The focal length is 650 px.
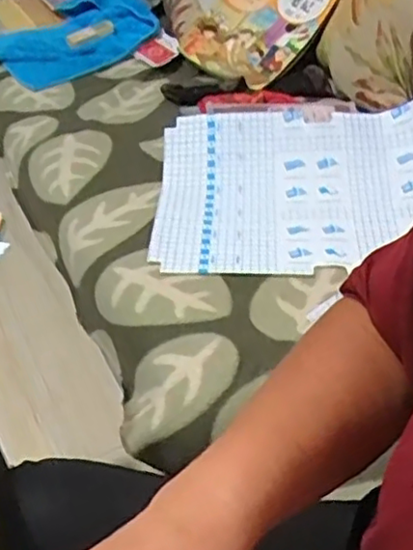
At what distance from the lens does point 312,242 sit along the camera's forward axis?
0.79m

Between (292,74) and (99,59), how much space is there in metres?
0.35

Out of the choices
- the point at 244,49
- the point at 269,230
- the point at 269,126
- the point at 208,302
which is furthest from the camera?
the point at 244,49

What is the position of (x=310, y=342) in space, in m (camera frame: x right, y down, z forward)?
(0.056, 0.036, 0.345)

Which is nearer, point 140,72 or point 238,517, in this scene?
point 238,517

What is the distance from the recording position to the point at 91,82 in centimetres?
114.8

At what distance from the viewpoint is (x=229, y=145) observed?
910mm

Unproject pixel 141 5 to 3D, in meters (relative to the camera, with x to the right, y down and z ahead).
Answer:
(-0.126, -0.524, 1.312)

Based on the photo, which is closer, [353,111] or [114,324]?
[114,324]

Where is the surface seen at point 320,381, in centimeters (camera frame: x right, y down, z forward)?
(5.6, 5.2, 31.5)

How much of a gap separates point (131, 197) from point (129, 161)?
95 mm

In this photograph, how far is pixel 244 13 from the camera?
1.16m

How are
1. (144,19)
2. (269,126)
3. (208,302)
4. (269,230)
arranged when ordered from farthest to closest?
(144,19) → (269,126) → (269,230) → (208,302)

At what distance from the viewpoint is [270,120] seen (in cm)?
92.2

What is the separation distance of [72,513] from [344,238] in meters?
0.46

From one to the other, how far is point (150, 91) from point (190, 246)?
1.400 ft

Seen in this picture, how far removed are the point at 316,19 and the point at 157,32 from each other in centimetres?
32.1

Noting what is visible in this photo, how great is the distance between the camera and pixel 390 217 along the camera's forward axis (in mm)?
812

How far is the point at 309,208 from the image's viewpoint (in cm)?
83.9

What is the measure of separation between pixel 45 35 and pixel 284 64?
47.7 cm

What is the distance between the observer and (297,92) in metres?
1.06

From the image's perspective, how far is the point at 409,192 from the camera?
840 mm

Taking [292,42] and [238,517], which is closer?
[238,517]
